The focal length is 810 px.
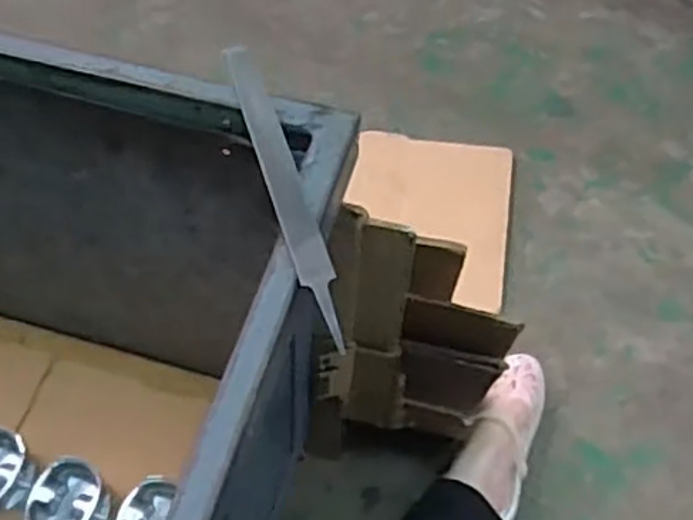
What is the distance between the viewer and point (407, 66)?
1473 mm

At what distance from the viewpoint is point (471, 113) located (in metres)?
1.410

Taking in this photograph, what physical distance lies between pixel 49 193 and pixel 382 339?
0.325 meters

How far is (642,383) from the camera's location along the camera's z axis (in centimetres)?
115.6

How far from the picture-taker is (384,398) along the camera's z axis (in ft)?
2.844

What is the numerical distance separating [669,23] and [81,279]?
1.310 m

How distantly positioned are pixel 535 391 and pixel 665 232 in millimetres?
403

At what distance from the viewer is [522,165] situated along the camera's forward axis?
4.507 feet

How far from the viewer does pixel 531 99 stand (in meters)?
1.485

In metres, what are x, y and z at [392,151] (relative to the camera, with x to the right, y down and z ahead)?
(0.070, -0.168, 1.267)

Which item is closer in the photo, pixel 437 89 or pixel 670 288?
pixel 670 288

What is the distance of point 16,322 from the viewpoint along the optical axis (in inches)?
36.07

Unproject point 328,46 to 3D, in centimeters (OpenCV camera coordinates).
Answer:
(-3.6, -39.6, 150.5)

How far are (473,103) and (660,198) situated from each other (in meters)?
0.351

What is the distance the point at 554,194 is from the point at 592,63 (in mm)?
291

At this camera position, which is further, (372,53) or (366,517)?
(372,53)

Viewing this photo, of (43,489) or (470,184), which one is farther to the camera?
(470,184)

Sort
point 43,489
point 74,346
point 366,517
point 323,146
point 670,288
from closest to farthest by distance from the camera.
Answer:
point 323,146 → point 43,489 → point 74,346 → point 366,517 → point 670,288

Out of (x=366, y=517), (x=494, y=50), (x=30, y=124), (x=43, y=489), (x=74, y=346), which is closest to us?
(x=30, y=124)

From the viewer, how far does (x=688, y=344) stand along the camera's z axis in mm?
1192

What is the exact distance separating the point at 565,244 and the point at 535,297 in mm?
96

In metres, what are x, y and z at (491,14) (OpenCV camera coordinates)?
(0.265, -0.450, 1.510)

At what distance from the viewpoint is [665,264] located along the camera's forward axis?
1276mm
